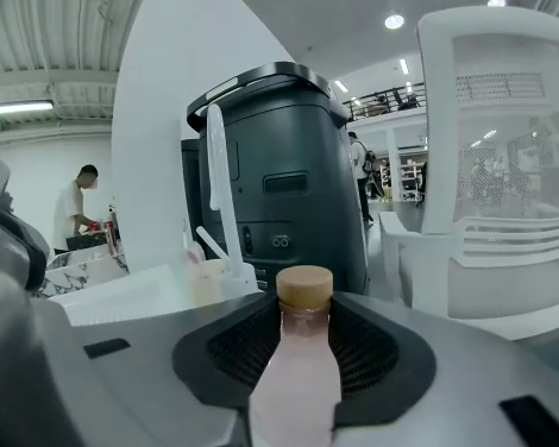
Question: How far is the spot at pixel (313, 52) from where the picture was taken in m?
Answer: 3.71 m

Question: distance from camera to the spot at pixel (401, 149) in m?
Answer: 4.43 m

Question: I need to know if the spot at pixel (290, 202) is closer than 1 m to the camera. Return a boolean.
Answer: true

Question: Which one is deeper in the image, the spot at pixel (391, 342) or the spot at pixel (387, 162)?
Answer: the spot at pixel (387, 162)

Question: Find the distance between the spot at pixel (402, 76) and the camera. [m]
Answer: 3.38 m

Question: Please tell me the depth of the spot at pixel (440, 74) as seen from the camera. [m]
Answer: 0.12 m

